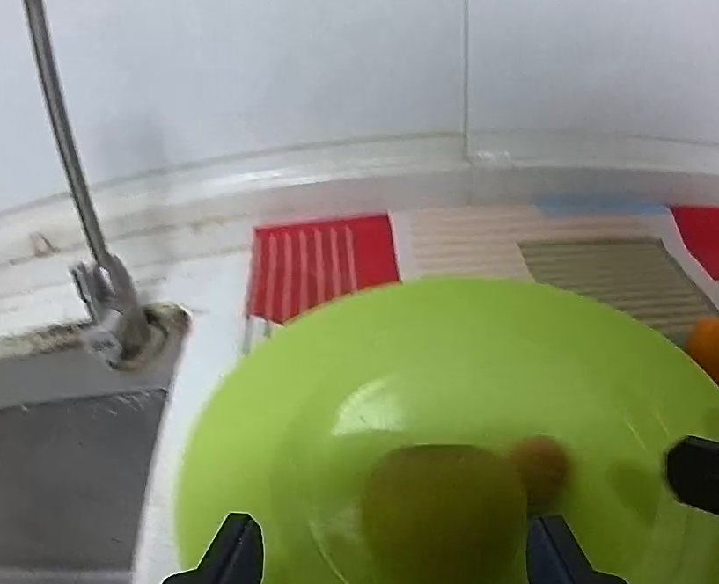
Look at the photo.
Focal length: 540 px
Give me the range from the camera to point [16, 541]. 20.4 cm.
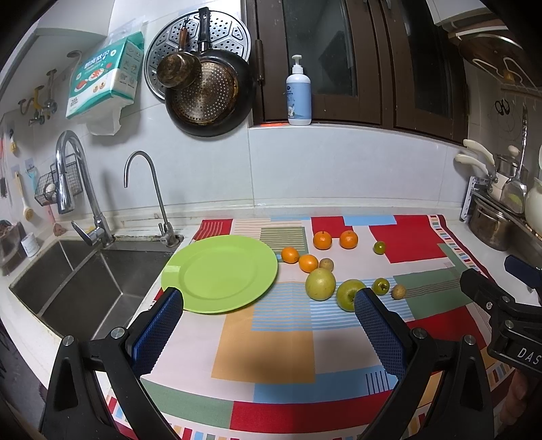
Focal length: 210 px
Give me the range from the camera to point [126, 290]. 36.9 cm.
